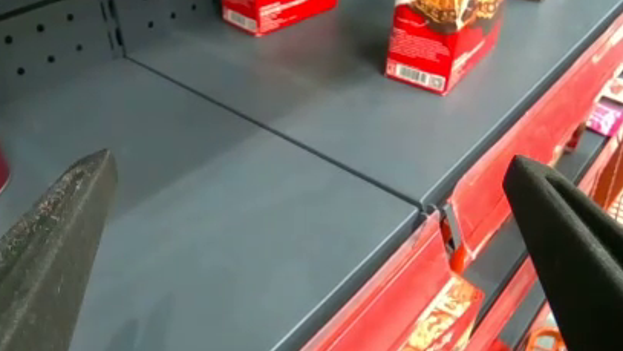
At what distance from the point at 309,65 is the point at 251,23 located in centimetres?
7.4

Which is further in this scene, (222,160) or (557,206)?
(222,160)

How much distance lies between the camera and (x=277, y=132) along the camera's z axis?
346 millimetres

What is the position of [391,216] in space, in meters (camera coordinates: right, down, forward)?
(0.044, 0.024, 0.291)

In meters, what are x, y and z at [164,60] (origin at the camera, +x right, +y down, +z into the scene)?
(-0.124, -0.096, 0.419)

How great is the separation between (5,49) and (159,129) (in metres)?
0.14

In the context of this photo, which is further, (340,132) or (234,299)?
(340,132)

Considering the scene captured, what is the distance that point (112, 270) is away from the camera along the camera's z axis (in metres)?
0.25

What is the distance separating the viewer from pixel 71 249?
0.09 m

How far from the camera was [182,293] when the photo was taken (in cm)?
24.6

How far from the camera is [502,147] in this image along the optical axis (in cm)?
34.5

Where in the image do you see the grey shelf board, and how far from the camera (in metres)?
(239, 207), 0.291 metres

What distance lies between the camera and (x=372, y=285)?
26.7cm

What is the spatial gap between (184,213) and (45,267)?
0.20 metres

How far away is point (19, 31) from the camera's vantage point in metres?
0.36

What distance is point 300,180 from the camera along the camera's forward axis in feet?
1.02

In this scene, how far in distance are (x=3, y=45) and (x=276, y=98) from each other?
20.5 centimetres
